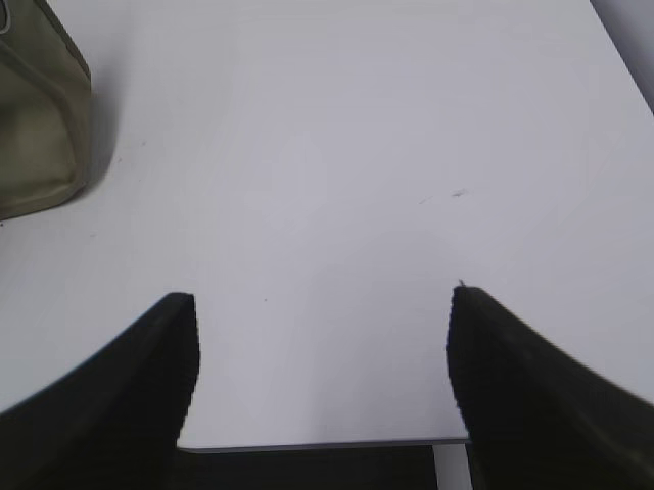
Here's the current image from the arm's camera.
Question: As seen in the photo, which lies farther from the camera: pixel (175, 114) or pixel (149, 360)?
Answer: Pixel (175, 114)

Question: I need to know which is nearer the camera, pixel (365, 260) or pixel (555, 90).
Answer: Pixel (365, 260)

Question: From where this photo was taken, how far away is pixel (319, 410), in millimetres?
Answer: 305 millimeters

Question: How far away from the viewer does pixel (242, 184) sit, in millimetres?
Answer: 403 millimeters

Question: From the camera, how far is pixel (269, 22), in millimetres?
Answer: 511 millimeters

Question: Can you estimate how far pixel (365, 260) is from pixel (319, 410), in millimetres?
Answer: 106 millimeters

